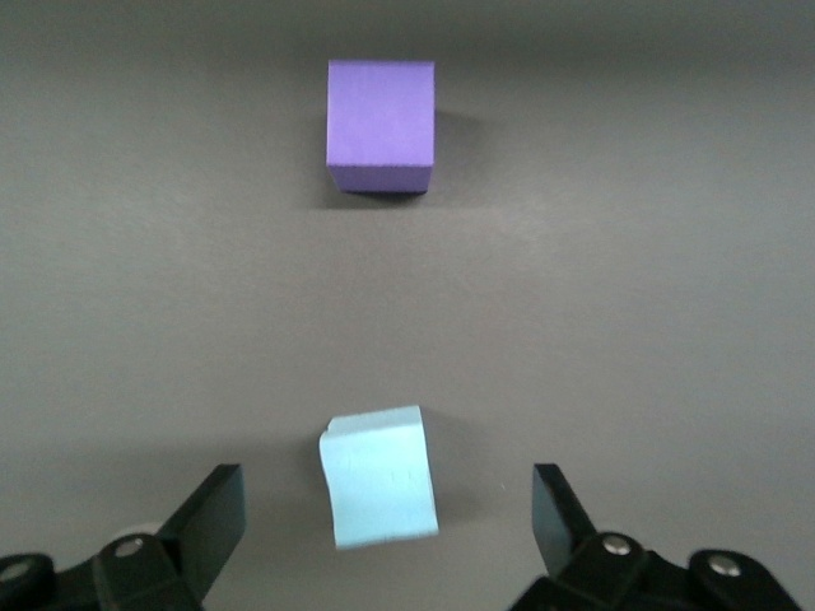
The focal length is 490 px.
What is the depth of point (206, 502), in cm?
12.8
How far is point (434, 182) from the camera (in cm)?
34.0
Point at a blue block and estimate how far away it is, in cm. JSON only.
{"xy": [378, 476], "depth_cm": 27.6}
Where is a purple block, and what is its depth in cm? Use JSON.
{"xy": [380, 126], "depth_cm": 28.3}
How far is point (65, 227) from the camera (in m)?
0.332
